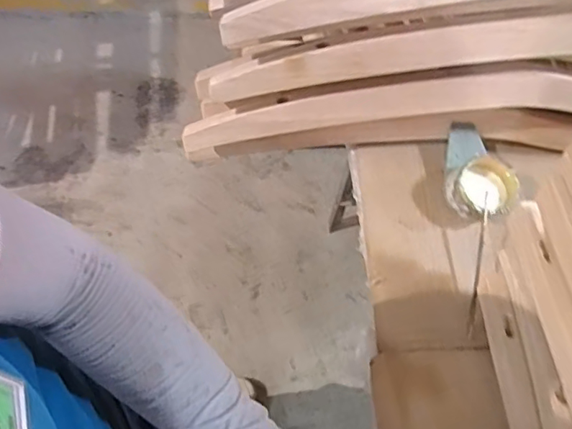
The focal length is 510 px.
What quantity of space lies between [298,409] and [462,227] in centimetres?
75.3

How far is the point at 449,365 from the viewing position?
0.61 metres

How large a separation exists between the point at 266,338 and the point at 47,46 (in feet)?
4.50

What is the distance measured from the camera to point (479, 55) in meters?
0.64

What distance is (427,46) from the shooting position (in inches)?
24.54

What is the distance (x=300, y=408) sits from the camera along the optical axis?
50.19 inches

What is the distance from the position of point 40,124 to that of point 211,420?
1.68 meters

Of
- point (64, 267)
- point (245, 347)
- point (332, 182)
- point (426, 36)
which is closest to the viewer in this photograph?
point (64, 267)

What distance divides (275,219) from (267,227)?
3.9 centimetres

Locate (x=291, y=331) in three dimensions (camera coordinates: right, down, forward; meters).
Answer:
(0.013, 0.314, 1.372)

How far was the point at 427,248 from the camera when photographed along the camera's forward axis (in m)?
0.70

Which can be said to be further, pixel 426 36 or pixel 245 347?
pixel 245 347

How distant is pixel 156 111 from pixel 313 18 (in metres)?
1.26

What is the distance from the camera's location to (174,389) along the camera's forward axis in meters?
0.33

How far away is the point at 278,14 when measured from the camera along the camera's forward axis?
0.58 metres

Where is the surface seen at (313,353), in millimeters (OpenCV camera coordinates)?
(71, 363, 1336)

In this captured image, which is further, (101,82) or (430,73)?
(101,82)

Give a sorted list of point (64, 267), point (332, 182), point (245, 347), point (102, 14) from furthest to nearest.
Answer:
point (102, 14) > point (332, 182) > point (245, 347) > point (64, 267)

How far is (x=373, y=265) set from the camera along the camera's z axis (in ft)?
2.28

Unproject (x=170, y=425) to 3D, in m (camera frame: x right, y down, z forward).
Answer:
(-0.078, 0.142, 0.340)

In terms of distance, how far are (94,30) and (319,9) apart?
1.64 metres

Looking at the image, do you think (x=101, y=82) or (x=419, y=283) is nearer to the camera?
(x=419, y=283)

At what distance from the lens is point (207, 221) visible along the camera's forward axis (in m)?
1.53
